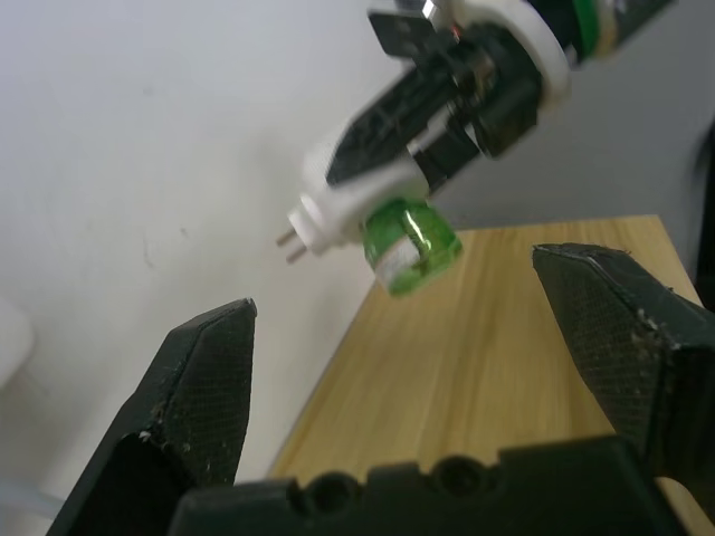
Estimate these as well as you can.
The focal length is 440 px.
### So is point (453,375) further from the camera than 20 cm, would you say?
Yes

### Need depth of point (339,402) from the camera. Give it in cm. Number only.
35.3

### Report the point-to-point distance between point (390,456) and point (320,364). Give it in cm. Number only.
11.6

### Need depth of point (427,278) from the camera. Give it in cm. Number only.
20.3

### What's the camera depth reading for point (375,246), in cm? Number only.
20.2

### From where the camera stands, is point (379,35) or point (320,364) closer?
point (379,35)

### Camera-to-point (390,456) range, in cm? Number only.
29.6

### In the actual world, point (339,402) is how far from point (375,246), in cm? Number only.
19.3

